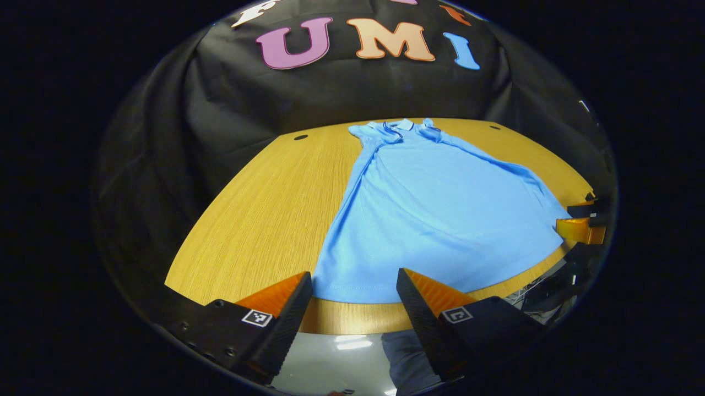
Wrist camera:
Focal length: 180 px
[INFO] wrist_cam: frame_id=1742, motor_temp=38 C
[request] How far do you reckon the worktop at [259, 220] is from the shirt at [435, 214]? A rough figure will do.
[reply] 24 cm
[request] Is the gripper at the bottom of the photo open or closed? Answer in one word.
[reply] Open
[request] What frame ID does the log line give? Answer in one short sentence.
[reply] The frame ID is 1742.
[request] please estimate depth for the worktop at [259, 220]
A rough figure will do.
[reply] 24 cm
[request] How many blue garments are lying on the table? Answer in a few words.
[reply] One blue garment
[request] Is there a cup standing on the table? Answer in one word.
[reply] No
